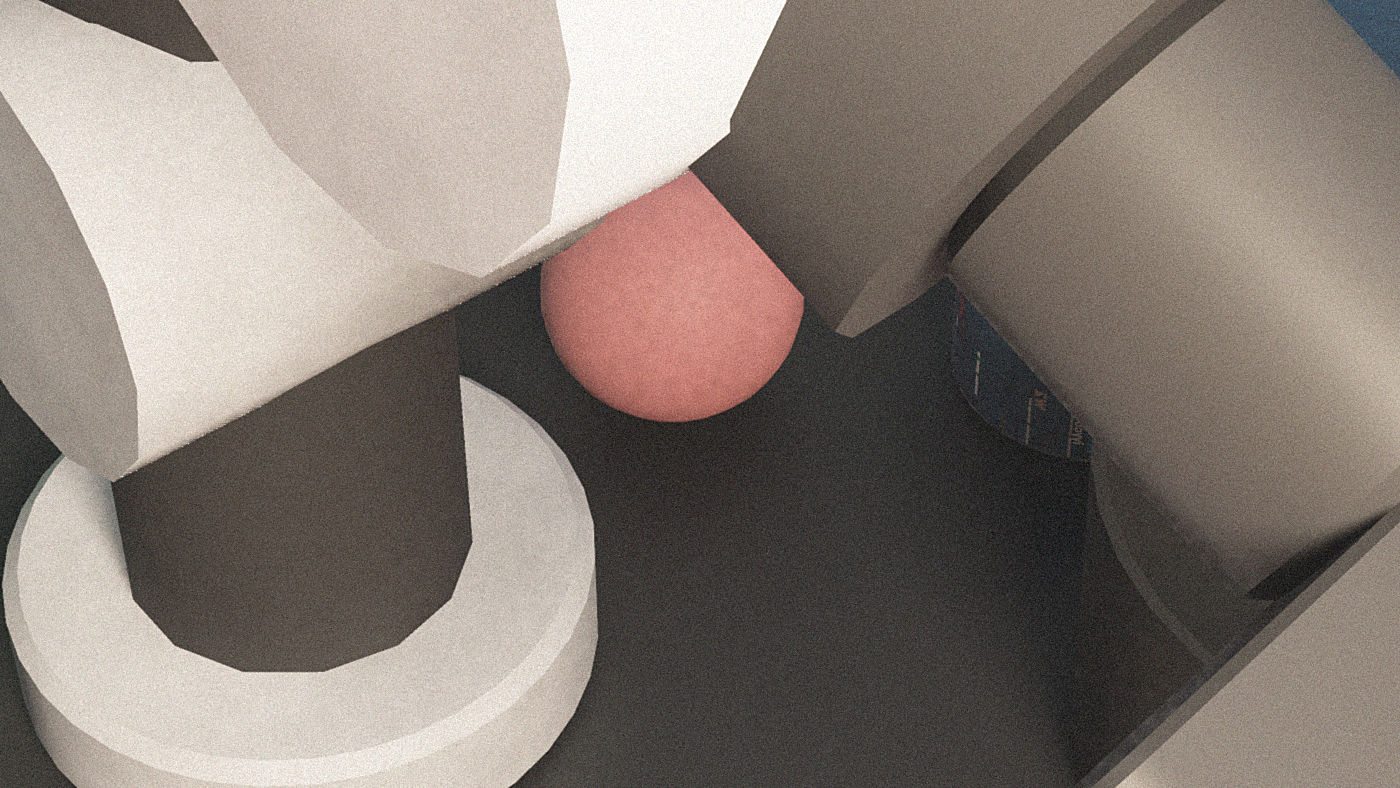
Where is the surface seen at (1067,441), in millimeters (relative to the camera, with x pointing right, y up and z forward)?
(92, -12, 835)

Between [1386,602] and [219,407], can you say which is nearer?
[1386,602]

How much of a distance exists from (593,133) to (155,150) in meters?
0.296

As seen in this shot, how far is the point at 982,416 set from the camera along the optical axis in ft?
2.786

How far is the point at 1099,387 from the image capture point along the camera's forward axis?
0.366 meters

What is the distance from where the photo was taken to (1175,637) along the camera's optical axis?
67.8cm

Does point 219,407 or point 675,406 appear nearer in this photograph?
point 219,407

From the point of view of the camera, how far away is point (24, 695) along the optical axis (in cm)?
77.9

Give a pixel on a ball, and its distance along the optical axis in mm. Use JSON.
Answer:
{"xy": [669, 307], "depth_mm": 808}

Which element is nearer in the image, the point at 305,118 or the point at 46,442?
the point at 305,118

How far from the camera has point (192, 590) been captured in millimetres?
738

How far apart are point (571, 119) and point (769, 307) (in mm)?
479

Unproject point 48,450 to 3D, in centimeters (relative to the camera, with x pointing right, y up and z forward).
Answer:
(-16.6, -1.4, 84.9)

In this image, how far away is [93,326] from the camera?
2.099 ft

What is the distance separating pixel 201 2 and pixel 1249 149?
0.132 m

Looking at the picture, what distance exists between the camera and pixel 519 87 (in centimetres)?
34.6

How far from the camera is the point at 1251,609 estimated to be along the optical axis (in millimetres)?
803

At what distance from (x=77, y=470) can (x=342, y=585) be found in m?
0.096
